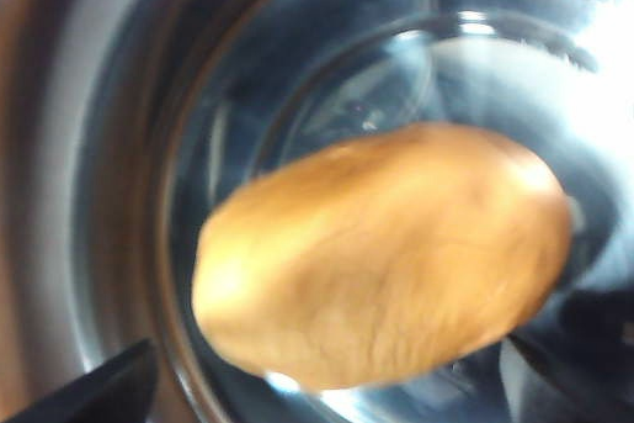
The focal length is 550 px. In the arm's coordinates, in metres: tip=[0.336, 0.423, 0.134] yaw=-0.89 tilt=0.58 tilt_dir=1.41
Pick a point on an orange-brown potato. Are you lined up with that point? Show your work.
Orange-brown potato: pixel (388, 255)
Where the gripper would land: (334, 356)
Offset right in the image ≈ 0.015 m
Offset up in the image ≈ 0.023 m
Image right, in the arm's axes = (cos(yaw), sin(yaw)) = (cos(-0.89), sin(-0.89)) = (0.629, -0.777)
Image up, in the arm's axes = (-sin(yaw), cos(yaw)) = (0.777, 0.629)
Move = offset right × image right + offset up × image up = 0.015 × (0.629, -0.777) + 0.023 × (0.777, 0.629) = (0.027, 0.003) m
Goal = tip + move = (0.336, 0.423) + (0.027, 0.003) = (0.363, 0.426) m
Distance to move = √(0.027² + 0.003²) = 0.027 m
Lined up (within 0.02 m)? 0.027 ≥ 0.02, so no
